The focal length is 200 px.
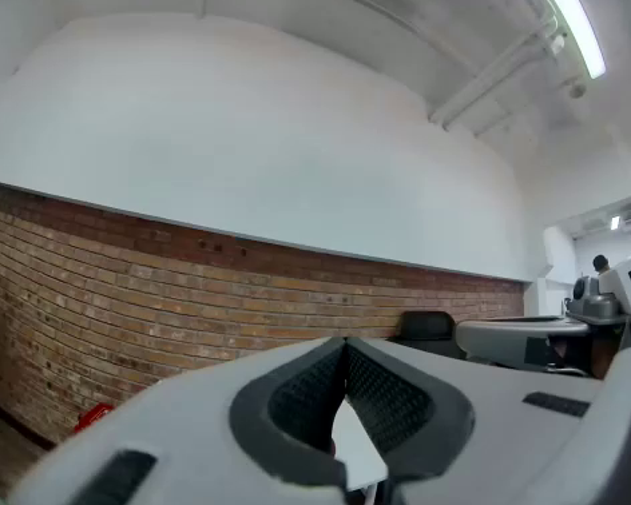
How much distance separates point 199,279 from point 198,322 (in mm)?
188

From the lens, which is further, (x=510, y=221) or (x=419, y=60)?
(x=510, y=221)

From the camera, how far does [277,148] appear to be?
0.93 m

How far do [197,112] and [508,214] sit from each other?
9.364 ft

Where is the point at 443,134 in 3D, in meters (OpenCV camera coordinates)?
(1.163, -1.097, 1.456)

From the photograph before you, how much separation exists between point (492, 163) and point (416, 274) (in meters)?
1.93

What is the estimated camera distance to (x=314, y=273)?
1.02 metres

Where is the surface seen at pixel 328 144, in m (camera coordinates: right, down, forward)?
(0.060, -0.598, 1.027)

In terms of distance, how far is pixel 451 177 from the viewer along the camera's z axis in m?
1.35

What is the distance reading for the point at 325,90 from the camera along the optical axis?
3.647ft

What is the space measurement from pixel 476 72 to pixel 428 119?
0.73 m

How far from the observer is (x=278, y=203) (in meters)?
0.88

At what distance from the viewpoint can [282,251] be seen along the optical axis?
99.3 cm

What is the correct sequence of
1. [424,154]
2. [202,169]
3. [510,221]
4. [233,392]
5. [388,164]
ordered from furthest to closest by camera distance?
[510,221], [424,154], [388,164], [202,169], [233,392]

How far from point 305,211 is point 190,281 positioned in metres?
0.61

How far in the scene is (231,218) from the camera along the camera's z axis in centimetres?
81.5

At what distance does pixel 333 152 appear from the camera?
1028 millimetres

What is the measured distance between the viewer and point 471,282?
137.4 centimetres

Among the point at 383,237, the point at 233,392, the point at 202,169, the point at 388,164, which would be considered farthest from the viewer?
the point at 388,164

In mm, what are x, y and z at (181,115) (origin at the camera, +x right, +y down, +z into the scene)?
(-702, -672, 809)

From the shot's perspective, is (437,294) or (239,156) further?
(437,294)

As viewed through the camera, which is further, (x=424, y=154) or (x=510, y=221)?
(x=510, y=221)

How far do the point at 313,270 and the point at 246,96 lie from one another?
1034 millimetres
